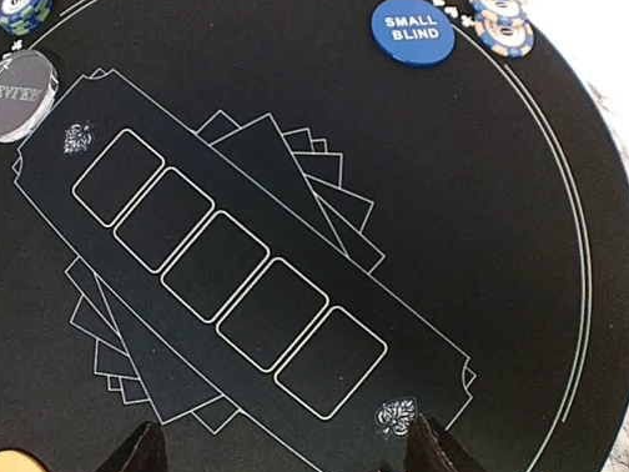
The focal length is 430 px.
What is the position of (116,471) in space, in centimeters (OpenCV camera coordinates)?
(-3.7, 4.5, 6.8)

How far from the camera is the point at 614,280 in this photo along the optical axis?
20.5cm

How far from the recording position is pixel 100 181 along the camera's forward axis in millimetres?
204

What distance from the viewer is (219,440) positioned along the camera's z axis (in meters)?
0.184

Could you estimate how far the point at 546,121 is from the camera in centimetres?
22.0

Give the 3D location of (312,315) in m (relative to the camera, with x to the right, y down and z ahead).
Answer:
(-0.001, 0.036, 0.197)

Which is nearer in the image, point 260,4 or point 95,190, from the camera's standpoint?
point 95,190

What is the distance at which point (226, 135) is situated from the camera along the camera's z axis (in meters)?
0.210

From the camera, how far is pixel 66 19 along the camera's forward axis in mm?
222

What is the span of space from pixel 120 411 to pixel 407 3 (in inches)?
10.74

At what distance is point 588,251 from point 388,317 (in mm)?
122

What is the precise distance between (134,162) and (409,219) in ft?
0.466

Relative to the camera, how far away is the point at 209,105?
21.3 cm

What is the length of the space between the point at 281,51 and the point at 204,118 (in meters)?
0.056

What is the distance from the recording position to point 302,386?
7.50 inches

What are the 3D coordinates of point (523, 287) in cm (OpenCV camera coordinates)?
(10.7, 2.7, 20.2)

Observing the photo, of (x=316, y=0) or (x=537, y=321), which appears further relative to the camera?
(x=316, y=0)

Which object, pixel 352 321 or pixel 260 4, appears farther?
pixel 260 4

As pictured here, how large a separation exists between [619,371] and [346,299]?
6.60 inches

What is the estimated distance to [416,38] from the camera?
0.725ft

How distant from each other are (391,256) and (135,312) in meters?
0.126
